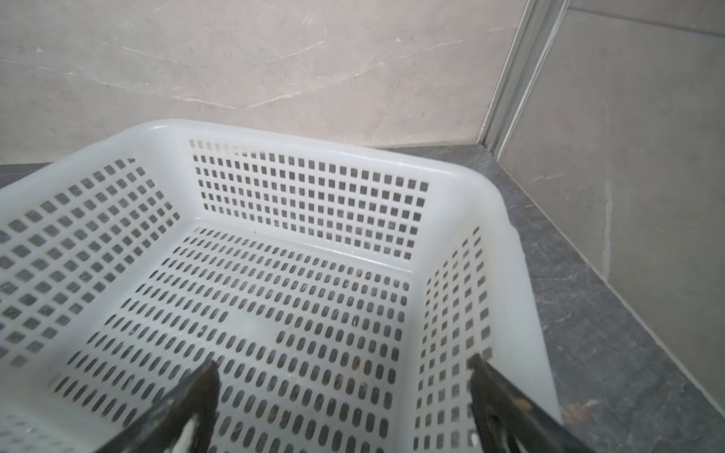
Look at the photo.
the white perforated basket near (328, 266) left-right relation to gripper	left
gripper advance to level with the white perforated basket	154 mm
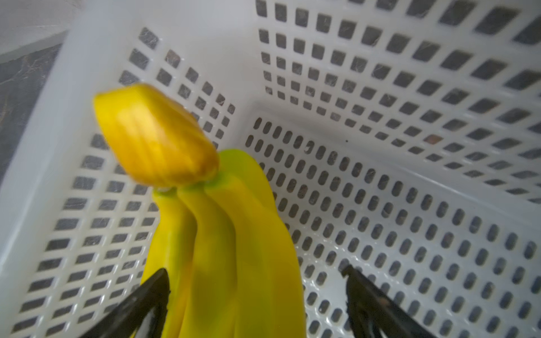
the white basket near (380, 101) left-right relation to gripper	right
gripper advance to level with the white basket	40 mm
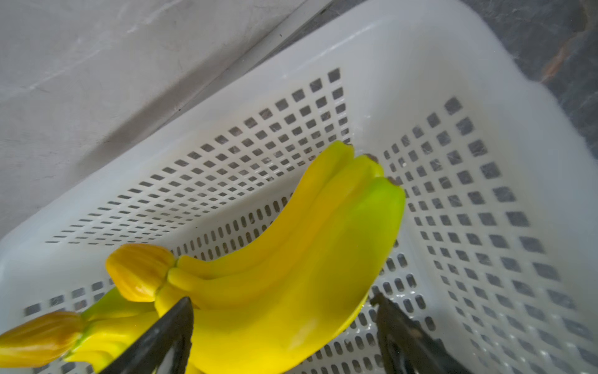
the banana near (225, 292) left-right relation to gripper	left
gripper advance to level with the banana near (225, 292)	27 mm
